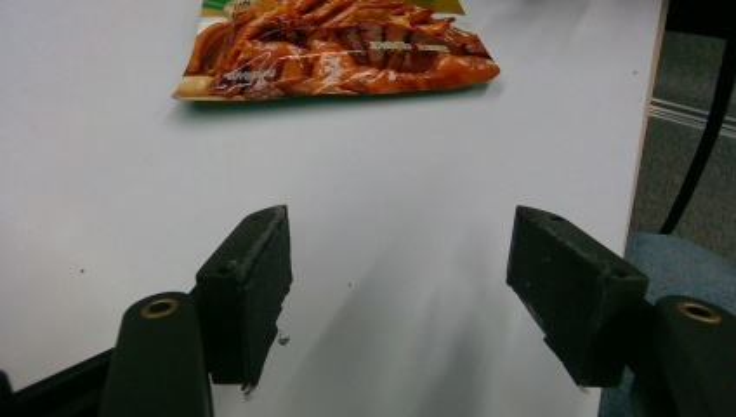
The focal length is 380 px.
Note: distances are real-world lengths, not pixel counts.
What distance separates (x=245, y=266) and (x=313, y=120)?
0.127 metres

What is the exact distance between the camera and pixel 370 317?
127mm

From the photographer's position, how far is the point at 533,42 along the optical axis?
0.711 ft

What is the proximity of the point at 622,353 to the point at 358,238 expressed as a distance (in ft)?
0.303

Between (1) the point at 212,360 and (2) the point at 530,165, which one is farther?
(2) the point at 530,165

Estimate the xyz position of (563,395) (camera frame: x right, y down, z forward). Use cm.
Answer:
(5.8, 5.5, 11.1)

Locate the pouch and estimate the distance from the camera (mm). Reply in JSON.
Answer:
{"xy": [339, 52], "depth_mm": 199}

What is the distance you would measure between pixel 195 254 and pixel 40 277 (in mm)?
58

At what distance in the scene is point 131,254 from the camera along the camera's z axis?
144 millimetres

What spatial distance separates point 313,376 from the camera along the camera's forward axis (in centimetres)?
11.6

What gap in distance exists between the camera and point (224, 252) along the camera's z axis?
74mm

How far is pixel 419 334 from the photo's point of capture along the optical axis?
0.122m

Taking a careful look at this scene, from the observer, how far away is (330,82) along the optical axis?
190 mm

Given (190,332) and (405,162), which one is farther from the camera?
(405,162)

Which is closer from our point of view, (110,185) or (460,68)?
(110,185)

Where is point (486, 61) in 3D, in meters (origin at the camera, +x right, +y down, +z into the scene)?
(0.062, -0.076, 0.195)

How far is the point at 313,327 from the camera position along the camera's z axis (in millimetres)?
125

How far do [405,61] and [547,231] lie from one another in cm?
14.4
